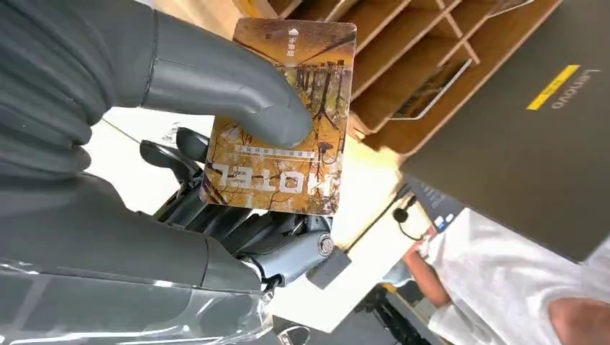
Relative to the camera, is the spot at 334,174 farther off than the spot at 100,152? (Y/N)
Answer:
N
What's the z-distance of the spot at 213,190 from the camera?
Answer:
approx. 12.1 centimeters
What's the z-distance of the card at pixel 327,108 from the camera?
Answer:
approx. 11.9 centimeters
